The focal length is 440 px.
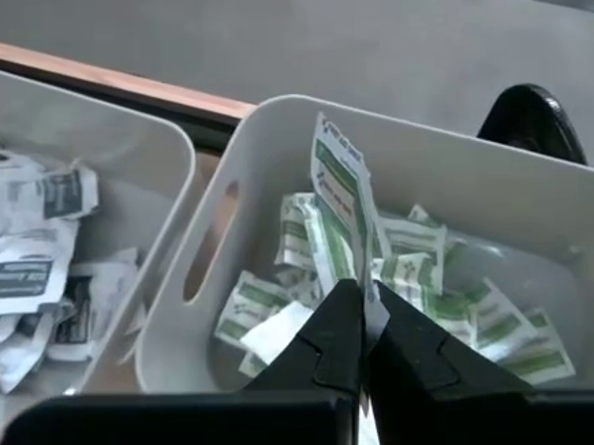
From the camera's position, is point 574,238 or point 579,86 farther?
point 579,86

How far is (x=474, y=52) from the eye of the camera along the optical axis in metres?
1.392

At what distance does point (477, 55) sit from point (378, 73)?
0.330 meters

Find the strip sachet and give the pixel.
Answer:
(355, 264)

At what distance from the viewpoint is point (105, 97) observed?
0.995ft

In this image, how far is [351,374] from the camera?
0.062m

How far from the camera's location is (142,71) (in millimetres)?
1414

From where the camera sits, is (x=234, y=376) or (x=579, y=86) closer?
(x=234, y=376)

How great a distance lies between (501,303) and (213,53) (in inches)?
55.28

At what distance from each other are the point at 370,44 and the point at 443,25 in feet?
0.857

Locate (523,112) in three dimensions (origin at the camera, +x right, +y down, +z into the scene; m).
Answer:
(0.129, -0.063, 0.244)

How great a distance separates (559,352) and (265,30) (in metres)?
1.458

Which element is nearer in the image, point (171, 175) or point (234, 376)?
point (234, 376)

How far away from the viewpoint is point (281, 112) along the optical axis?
198mm

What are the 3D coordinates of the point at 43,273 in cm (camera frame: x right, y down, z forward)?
(-12.8, 2.6, 23.0)

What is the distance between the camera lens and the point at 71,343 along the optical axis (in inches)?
9.14

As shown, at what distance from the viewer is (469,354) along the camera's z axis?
0.067 meters

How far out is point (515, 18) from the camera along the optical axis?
1.447m
